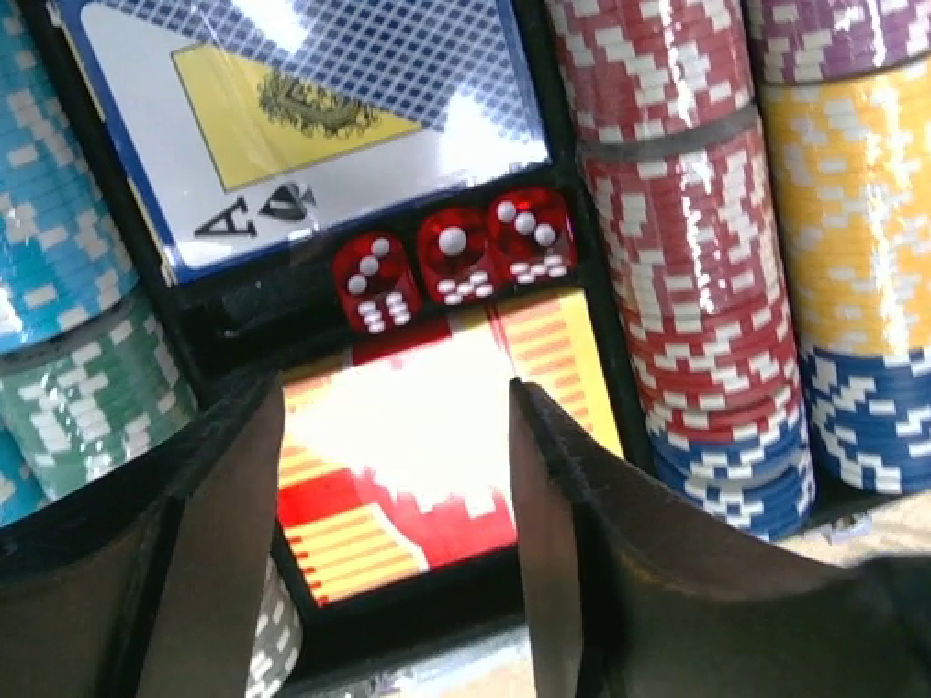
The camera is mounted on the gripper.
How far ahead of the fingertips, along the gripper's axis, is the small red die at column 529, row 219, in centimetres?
Around 4.7 cm forward.
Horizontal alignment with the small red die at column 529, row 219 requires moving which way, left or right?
Right, that's it.
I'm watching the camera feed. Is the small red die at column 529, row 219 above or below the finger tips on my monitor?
In the shot, the small red die at column 529, row 219 is above the finger tips.
